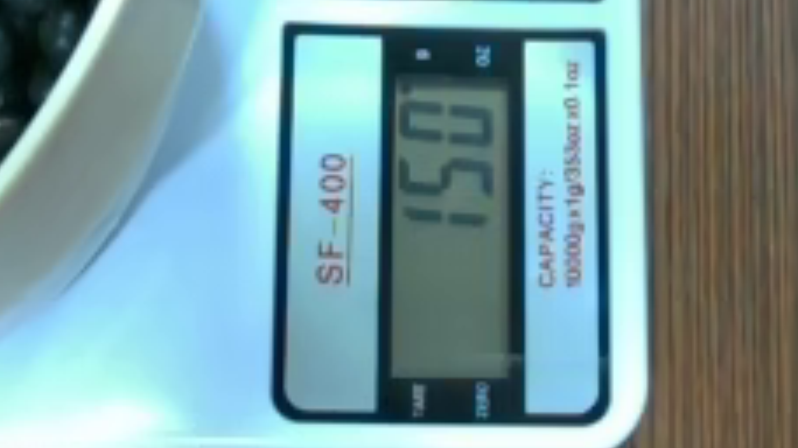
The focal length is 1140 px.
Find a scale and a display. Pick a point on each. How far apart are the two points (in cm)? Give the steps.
Scale: at (358, 295), depth ≈ 19.0 cm
Display: at (453, 113), depth ≈ 19.5 cm
Offset in the image plane ≈ 3.5 cm
Depth offset = 19.5 − 19.0 = 0.5 cm
Distance = √(offset in the image plane² + depth offset²) = √(3.5² + 0.5²) = 3.5 cm
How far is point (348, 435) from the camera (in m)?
0.186
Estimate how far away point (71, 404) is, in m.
0.189
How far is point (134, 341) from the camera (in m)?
0.190
